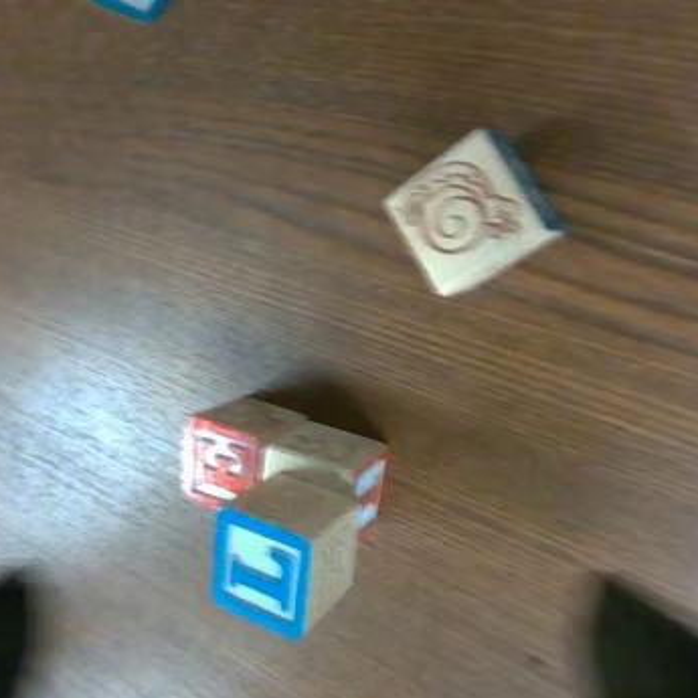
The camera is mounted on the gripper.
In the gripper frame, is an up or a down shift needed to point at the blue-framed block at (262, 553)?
down

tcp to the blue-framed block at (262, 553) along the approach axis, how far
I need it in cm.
6.6

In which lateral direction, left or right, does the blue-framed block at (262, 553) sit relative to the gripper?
left

